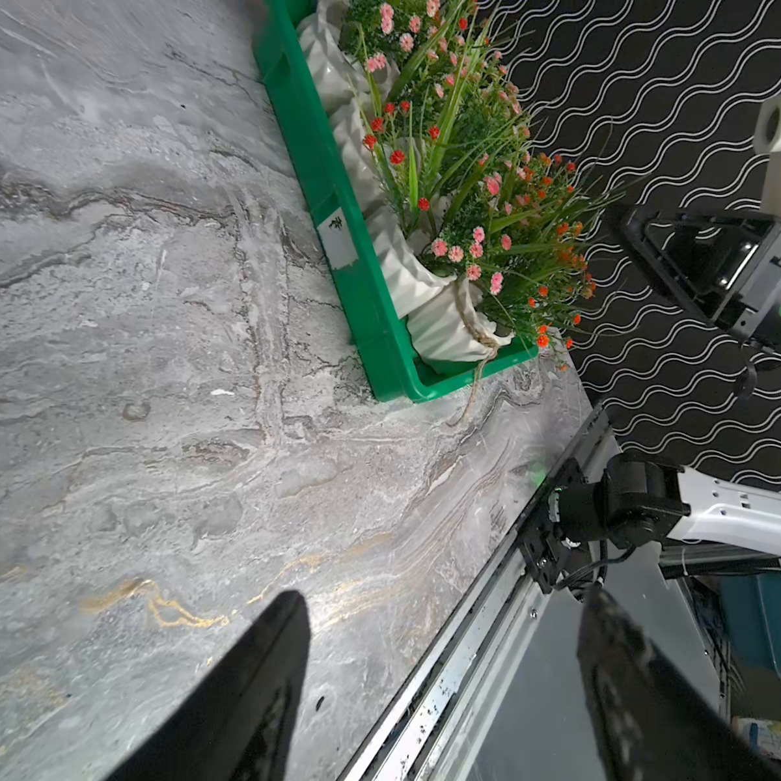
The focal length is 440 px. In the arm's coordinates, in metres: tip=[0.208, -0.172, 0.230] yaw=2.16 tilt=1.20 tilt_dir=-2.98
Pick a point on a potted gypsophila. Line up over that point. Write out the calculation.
Potted gypsophila: pixel (440, 328)
Spot straight below the gripper: (133, 637)
Error right in the image ≈ 0.151 m
Error up in the image ≈ 0.228 m
Image right, in the arm's axes = (cos(yaw), sin(yaw)) = (cos(2.16), sin(2.16)) = (-0.556, 0.831)
Image up, in the arm's axes = (-sin(yaw), cos(yaw)) = (-0.831, -0.556)
Move = error right * image right + error up * image up = 0.151 * (-0.556, 0.831) + 0.228 * (-0.831, -0.556) = (-0.273, -0.001) m
Goal = tip + move = (0.208, -0.172) + (-0.273, -0.001) = (-0.065, -0.173) m
Length of the move = sqrt((-0.273)^2 + (-0.001)^2) = 0.273 m
Lined up before the move (within 0.02 m)? 0.273 >= 0.02, so no
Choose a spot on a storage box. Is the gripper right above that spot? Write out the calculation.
Storage box: pixel (306, 135)
Spot straight below the gripper: (133, 637)
Error right in the image ≈ 0.006 m
Error up in the image ≈ 0.360 m
Image right, in the arm's axes = (cos(yaw), sin(yaw)) = (cos(2.16), sin(2.16)) = (-0.556, 0.831)
Image up, in the arm's axes = (-sin(yaw), cos(yaw)) = (-0.831, -0.556)
Move = error right * image right + error up * image up = 0.006 * (-0.556, 0.831) + 0.360 * (-0.831, -0.556) = (-0.302, -0.195) m
Goal = tip + move = (0.208, -0.172) + (-0.302, -0.195) = (-0.094, -0.367) m
Length of the move = sqrt((-0.302)^2 + (-0.195)^2) = 0.359 m
Lined up (within 0.02 m)? 0.359 >= 0.02, so no
